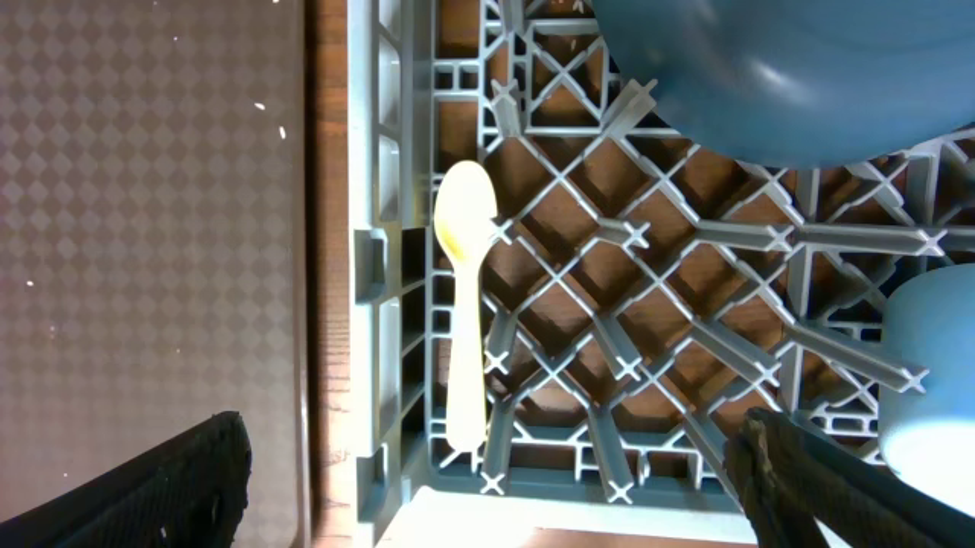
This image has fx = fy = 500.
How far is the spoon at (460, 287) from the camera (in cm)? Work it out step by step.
Physical size ≈ 15.7 cm
Edges: (452, 447), (468, 161)
Size in the image = √((468 − 452)² + (447 − 161)²) = 286 px
Distance from the camera = focal length × physical size ÷ size in the image = 500 × 15.7 ÷ 286 = 27.4 cm
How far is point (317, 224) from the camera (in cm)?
29.8
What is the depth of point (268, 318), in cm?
30.5
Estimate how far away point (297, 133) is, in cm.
28.9
